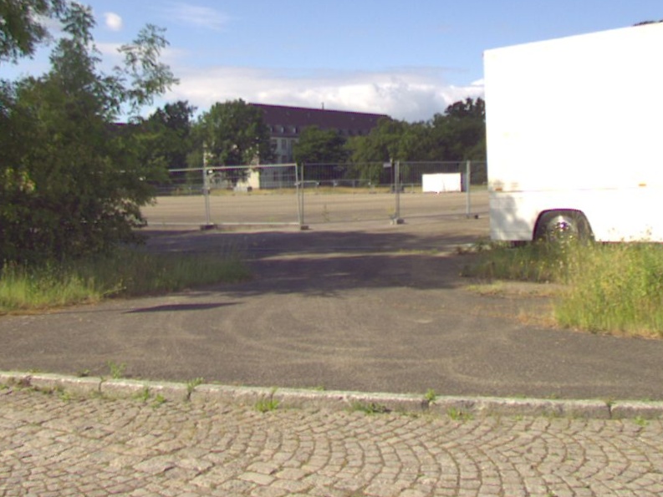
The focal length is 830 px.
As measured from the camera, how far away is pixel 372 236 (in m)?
23.5

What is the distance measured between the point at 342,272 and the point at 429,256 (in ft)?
10.9

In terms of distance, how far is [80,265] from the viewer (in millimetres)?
11969

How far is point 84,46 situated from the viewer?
41.7ft

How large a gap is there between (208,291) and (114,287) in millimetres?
1483

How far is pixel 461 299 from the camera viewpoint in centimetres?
1055

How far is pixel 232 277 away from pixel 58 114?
13.6ft

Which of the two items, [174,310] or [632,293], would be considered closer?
[632,293]

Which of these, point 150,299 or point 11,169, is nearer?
point 150,299

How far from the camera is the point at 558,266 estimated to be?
12136mm

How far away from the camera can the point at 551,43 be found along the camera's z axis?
45.3 feet

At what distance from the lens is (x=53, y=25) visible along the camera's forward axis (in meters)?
12.7

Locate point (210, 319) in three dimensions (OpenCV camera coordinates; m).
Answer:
(-1.35, 0.75, 9.22)

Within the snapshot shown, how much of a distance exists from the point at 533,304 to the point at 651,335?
235 cm

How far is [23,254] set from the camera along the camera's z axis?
11717 millimetres

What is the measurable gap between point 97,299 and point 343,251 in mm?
8743

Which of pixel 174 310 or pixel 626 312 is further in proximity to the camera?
pixel 174 310

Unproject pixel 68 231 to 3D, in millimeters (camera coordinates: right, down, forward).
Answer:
(-4042, -246, 12596)

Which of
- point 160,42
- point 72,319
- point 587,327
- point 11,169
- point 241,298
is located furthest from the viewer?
point 160,42

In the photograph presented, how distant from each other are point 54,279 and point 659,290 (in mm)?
7416

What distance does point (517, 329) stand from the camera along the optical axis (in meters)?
8.36

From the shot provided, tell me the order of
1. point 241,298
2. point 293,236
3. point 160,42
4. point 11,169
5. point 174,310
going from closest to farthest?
1. point 174,310
2. point 241,298
3. point 11,169
4. point 160,42
5. point 293,236

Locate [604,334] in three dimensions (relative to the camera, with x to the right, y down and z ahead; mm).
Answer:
(2508, 764, 7920)
